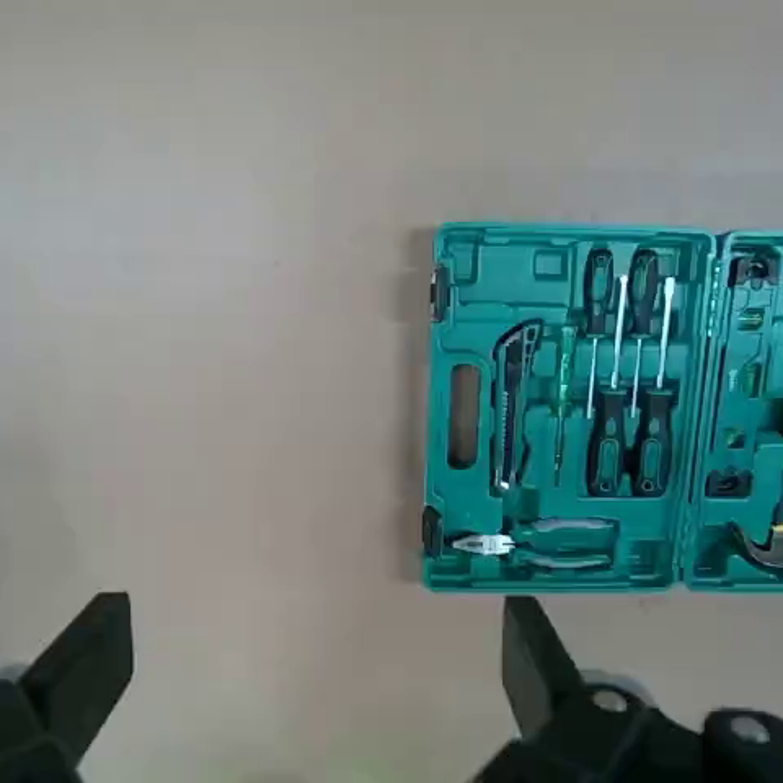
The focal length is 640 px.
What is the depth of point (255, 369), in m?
0.614
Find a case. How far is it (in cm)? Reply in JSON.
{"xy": [509, 526], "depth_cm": 62.8}
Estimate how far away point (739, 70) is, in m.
0.573
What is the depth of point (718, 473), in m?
0.610
